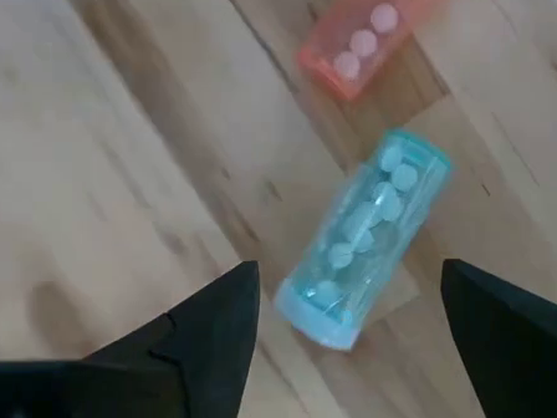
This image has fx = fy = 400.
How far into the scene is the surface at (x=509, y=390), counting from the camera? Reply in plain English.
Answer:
From where the picture was taken, the surface at (x=509, y=390) is about 7.2 cm away.
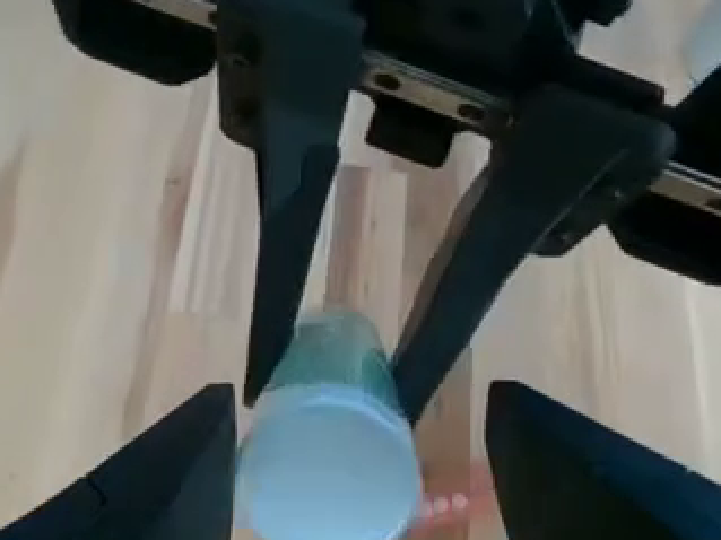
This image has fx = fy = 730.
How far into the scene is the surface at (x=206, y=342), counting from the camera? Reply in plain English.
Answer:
From where the picture was taken, the surface at (x=206, y=342) is about 39.8 cm away.
